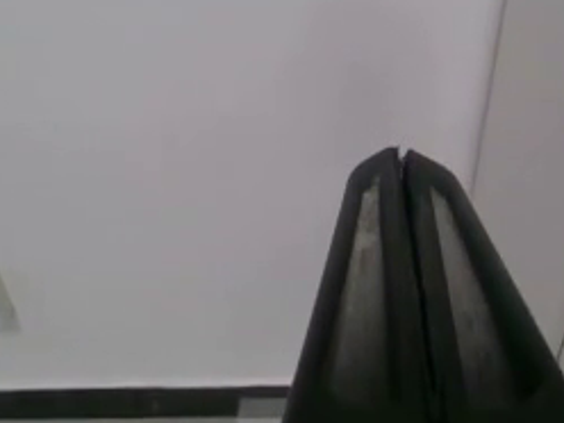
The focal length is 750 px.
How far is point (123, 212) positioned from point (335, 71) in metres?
0.24

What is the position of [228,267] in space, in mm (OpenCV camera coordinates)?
(-52, 55, 750)

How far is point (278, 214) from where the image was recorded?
2.293 ft

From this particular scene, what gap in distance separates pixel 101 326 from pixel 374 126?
1.269 feet

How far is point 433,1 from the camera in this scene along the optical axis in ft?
1.78

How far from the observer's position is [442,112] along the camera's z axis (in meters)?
0.61

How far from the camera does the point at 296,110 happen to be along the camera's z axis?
61.5 cm

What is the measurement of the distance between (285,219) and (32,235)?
238 millimetres

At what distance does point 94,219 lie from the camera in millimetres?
705

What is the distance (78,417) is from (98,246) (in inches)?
11.94

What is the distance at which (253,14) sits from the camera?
0.56m

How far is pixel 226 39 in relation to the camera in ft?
1.88

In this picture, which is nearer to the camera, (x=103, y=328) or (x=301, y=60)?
(x=301, y=60)

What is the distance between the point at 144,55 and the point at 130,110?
0.179 feet

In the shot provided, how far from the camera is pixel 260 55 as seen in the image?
0.58 m

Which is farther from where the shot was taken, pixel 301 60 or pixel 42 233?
pixel 42 233

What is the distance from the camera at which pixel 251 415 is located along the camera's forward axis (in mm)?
926

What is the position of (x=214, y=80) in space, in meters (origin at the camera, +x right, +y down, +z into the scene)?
(-0.052, -0.104, 0.599)

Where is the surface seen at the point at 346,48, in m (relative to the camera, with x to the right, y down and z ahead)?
(0.051, -0.126, 0.576)

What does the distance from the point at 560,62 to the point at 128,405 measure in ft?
2.23
